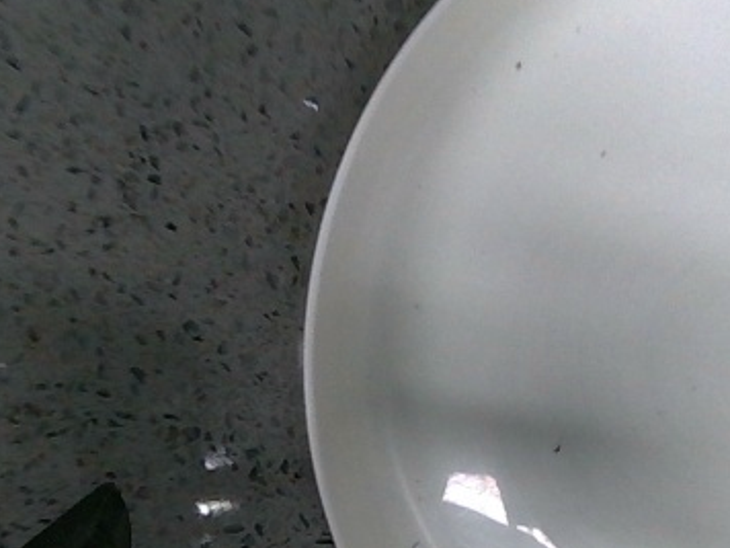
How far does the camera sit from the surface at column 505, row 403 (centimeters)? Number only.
15.7
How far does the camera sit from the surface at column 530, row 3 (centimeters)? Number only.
15.4
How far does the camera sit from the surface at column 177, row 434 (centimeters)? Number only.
15.2
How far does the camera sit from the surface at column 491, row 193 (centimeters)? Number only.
15.9
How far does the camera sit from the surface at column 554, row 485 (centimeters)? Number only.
15.6
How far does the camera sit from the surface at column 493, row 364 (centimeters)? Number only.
15.7
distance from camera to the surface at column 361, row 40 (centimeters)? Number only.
16.0
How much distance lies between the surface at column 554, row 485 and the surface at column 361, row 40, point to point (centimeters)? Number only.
9.3
